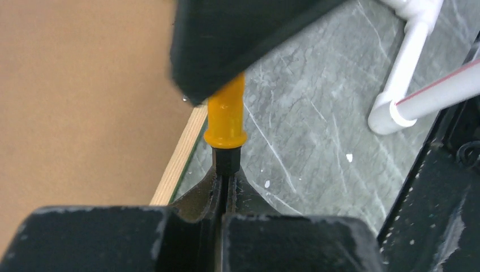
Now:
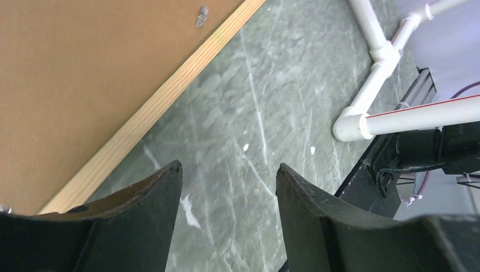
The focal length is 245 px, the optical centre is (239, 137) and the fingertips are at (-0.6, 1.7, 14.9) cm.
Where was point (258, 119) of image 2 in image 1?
[272, 152]
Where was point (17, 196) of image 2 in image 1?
out of view
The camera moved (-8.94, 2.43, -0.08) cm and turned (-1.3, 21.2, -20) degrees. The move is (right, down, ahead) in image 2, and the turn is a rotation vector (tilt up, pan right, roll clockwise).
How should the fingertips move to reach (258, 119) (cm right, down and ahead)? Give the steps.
In image 1: (272, 152)
Lens distortion: small
Without the rotation = (272, 152) rotated by (1.3, -21.2, 20) degrees = (176, 141)
Shift in x = 176 - 258 = -82 px
Pixels from centre = 176 - 239 = -63 px
Depth = (focal length × move right - pixels from centre × move ahead) / shift = (245 × (-8.94) - (-63) × (-0.08)) / (-82) = (-2190.3 - 5.04) / (-82) = -2195.34 / (-82) = 26.8 cm
Right of the camera = (x - centre x) × depth / focal length = (258 - 239) × 26.8 / 245 = 2.1 cm
Down from the camera = (y - centre y) × depth / focal length = (119 - 137) × 26.8 / 245 = -2.0 cm
Offset = (right, down, depth) - fingertips = (2.1, -2.0, 26.8) - (-0.6, 1.7, 14.9) = (2.7, -3.7, 11.9) cm
If I closed now, would that point be between the fingertips? no
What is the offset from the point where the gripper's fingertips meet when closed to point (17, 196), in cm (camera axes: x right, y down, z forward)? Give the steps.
In image 1: out of view, so can't triangulate
Depth by eye ≈ 14.2 cm
Right of the camera ≈ -13.0 cm
Down from the camera ≈ 3.5 cm
Offset = (right, down, depth) - fingertips = (-13.0, 3.5, 14.2) - (-0.6, 1.7, 14.9) = (-12.4, 1.8, -0.7) cm
If I closed now, would that point be between the fingertips? no
